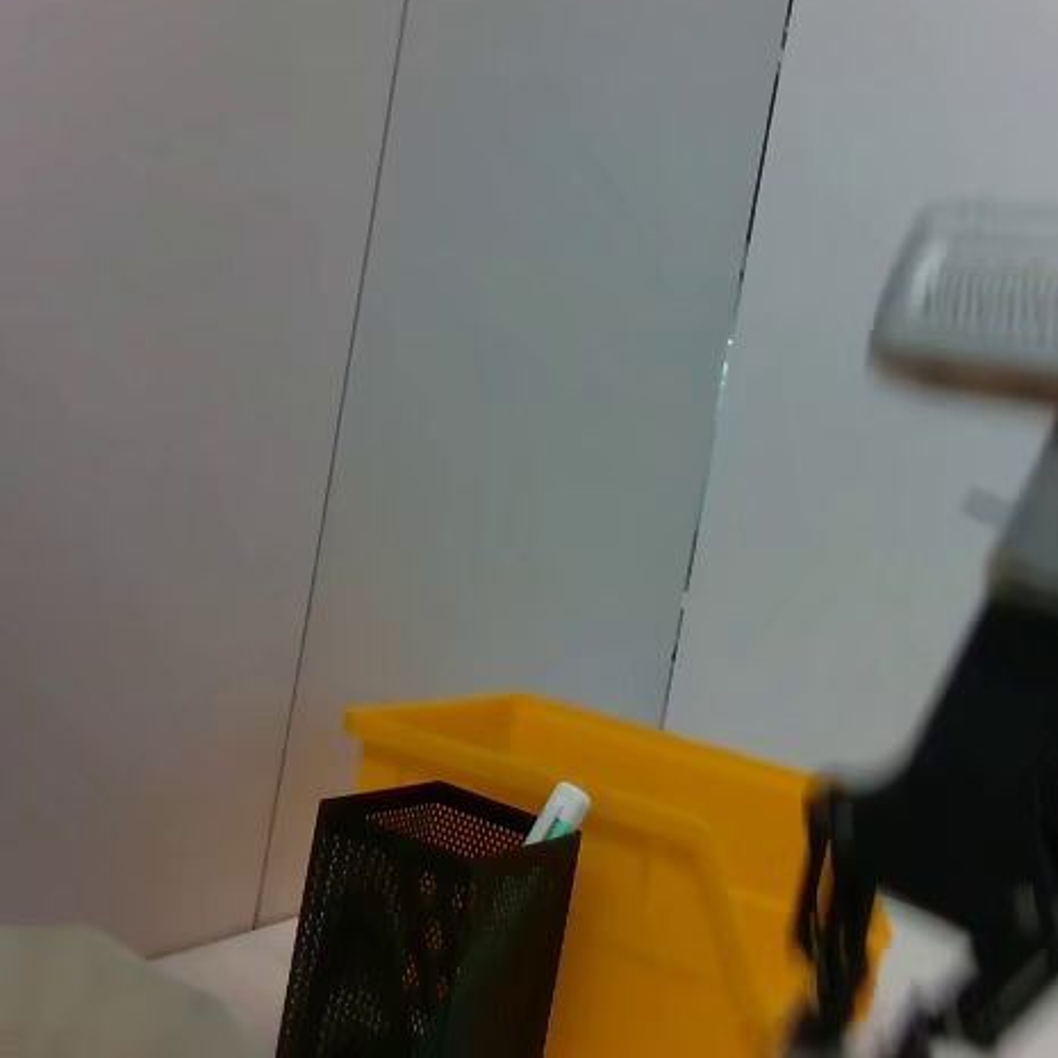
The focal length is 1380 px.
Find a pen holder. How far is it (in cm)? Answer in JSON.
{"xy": [433, 920], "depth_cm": 46.7}
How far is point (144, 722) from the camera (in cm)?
58.4
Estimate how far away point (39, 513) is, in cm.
52.3
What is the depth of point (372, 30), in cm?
63.7
